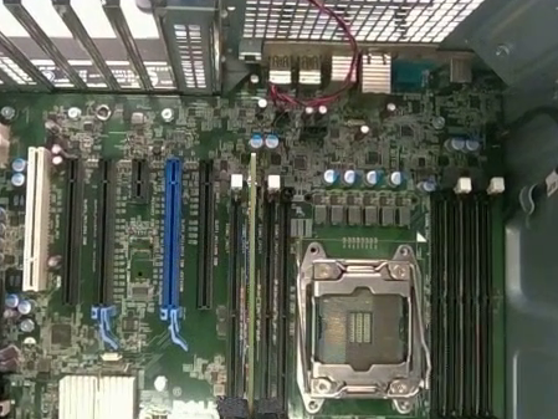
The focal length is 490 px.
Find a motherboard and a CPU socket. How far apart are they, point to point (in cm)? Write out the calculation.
Motherboard: pixel (194, 250), depth ≈ 30.1 cm
CPU socket: pixel (359, 340), depth ≈ 29.7 cm
Difference in the image plane ≈ 11.4 cm
Depth difference = 30.1 - 29.7 = 0.4 cm
Total distance = sqrt(difference in the image plane^2 + depth difference^2) = sqrt(11.4^2 + 0.4^2) = 11.4 cm
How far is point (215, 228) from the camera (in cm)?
30.2
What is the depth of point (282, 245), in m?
0.300
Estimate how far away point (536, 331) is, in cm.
27.5
